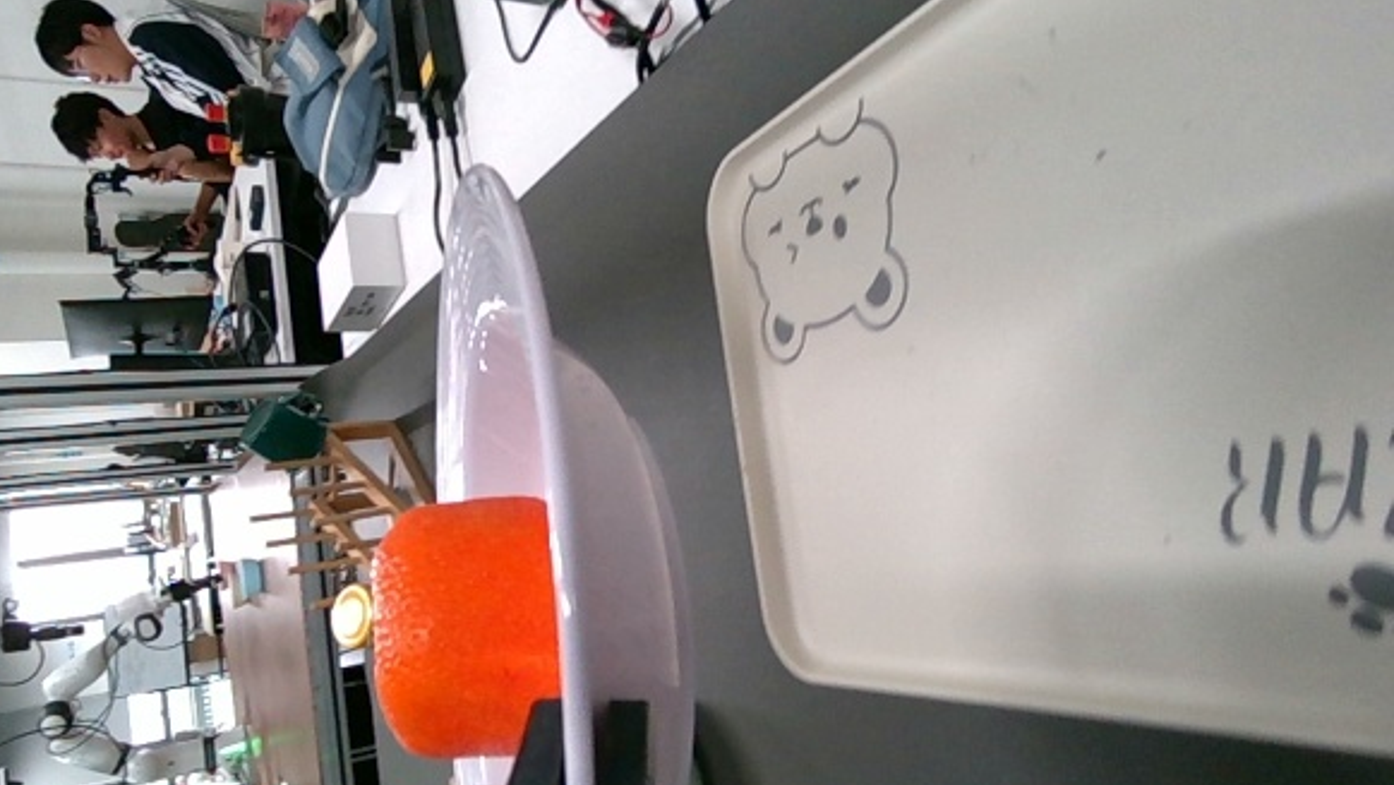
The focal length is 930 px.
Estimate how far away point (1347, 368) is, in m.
0.249
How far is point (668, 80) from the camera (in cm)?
54.3
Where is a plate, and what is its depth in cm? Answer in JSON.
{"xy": [629, 646], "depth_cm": 15.2}
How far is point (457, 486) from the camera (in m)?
0.296
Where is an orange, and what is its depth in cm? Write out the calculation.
Location: (464, 598)
Edges: (458, 501), (470, 756)
Apparent size = √((470 − 458)² + (756 − 501)²) = 255 px
Real size ≈ 6.0 cm
Depth = focal length × real size ÷ apparent size = 930 × 6.0 ÷ 255 = 21.9 cm
